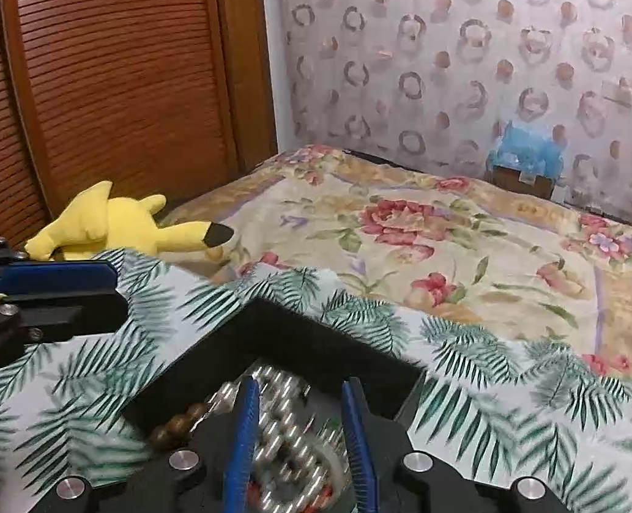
Question: camera to the spot at pixel (x=87, y=182) distance pls
Answer in a sentence.
Answer: The image puts the spot at pixel (x=87, y=182) at a depth of 89.5 cm.

Question: Could you check which is nearer to the camera, the spot at pixel (x=202, y=139) or the spot at pixel (x=397, y=119)? Answer in a sentence.
Answer: Between the spot at pixel (x=202, y=139) and the spot at pixel (x=397, y=119), the one that comes first in depth is the spot at pixel (x=202, y=139).

Question: Estimate the extra distance from the camera to the spot at pixel (x=14, y=156) compared with the spot at pixel (x=27, y=333). Answer in a sentence.
Answer: Measured from the camera, the spot at pixel (x=14, y=156) sits behind the spot at pixel (x=27, y=333) by 60.4 cm.

Question: Is the spot at pixel (x=432, y=5) further away from the camera than the spot at pixel (x=170, y=64)?
Answer: yes

